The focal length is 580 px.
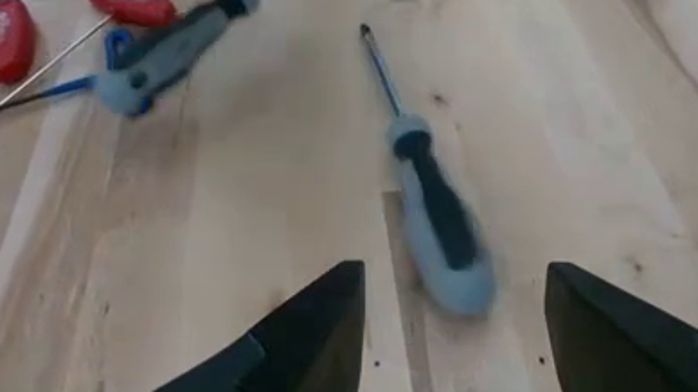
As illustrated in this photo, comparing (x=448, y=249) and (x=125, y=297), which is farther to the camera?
(x=125, y=297)

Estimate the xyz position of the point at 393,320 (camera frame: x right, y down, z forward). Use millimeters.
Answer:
(18, 51, 237)

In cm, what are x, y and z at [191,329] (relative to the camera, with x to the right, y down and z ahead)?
(-6.4, 5.5, 24.6)

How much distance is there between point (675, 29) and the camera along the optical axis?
32.4 cm

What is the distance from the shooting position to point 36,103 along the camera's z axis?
344 millimetres

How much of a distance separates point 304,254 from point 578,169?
135 mm

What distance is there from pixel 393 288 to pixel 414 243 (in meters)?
0.02

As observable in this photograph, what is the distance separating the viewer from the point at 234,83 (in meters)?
0.34

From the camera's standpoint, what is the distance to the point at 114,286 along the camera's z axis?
10.37 inches

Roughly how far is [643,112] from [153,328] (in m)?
0.26

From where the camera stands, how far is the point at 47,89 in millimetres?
348

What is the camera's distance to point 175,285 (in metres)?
0.26

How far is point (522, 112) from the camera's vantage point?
0.30 metres

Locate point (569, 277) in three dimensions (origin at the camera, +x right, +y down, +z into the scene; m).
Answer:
(0.037, 0.014, 0.094)

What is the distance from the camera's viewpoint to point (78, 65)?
0.36 metres

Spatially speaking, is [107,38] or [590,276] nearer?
[590,276]

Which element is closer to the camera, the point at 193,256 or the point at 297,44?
the point at 193,256

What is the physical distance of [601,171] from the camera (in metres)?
0.27

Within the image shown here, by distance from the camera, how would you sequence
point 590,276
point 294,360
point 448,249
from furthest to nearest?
point 448,249, point 590,276, point 294,360

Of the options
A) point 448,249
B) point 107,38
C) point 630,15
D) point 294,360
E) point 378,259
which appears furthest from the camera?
point 107,38

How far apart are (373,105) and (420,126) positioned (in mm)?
32

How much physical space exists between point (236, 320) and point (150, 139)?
0.12 meters

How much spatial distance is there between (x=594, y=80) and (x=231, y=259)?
0.21 metres
